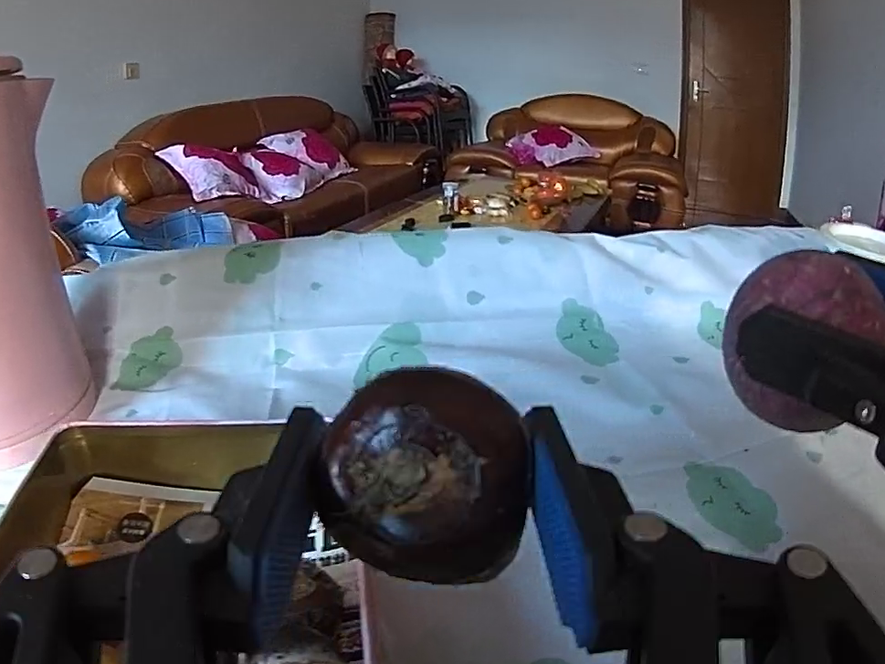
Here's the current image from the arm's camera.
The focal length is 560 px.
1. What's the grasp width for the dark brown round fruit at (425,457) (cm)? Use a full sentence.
From the image, the width of the dark brown round fruit at (425,457) is estimated at 4.0cm.
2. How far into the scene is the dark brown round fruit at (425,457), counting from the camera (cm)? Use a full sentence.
The dark brown round fruit at (425,457) lies at roughly 9.6cm from the camera.
